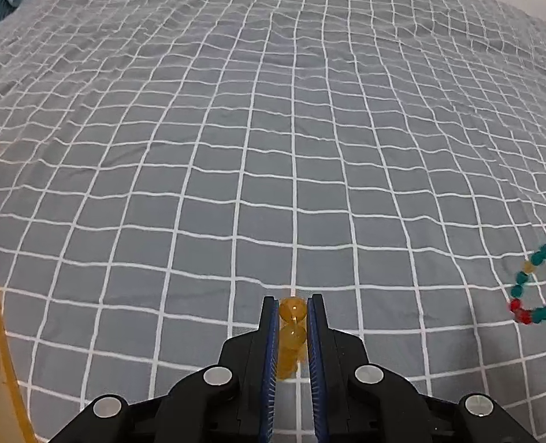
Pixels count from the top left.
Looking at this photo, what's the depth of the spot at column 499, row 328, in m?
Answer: Approximately 0.249 m
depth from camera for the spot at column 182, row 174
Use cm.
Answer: Approximately 32.2 cm
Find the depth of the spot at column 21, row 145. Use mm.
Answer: Approximately 339 mm
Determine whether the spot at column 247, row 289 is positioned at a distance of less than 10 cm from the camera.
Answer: Nope
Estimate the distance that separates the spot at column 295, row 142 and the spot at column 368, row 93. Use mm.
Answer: Approximately 169 mm
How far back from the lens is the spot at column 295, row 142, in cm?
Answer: Approximately 37.2 cm
